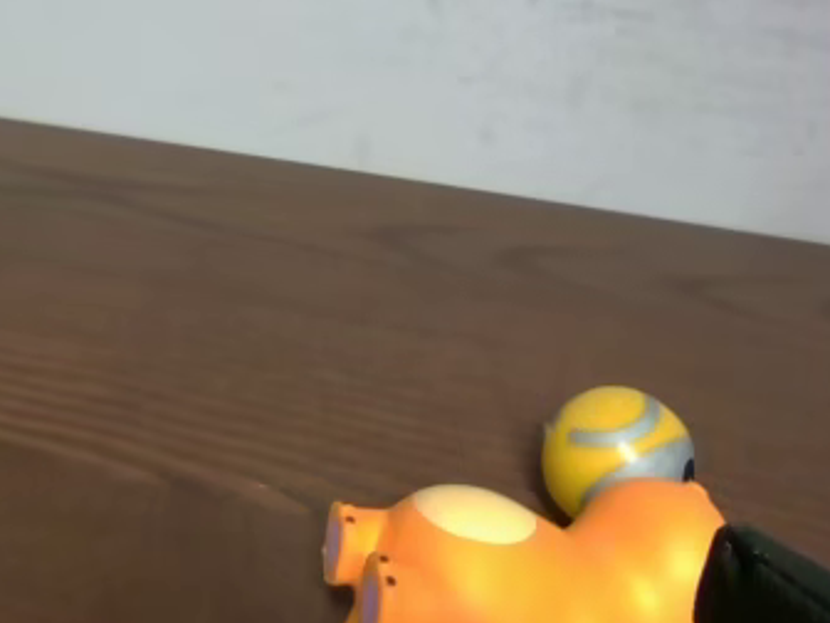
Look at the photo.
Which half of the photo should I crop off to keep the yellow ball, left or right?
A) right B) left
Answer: B
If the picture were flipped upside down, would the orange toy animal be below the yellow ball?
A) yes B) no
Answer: B
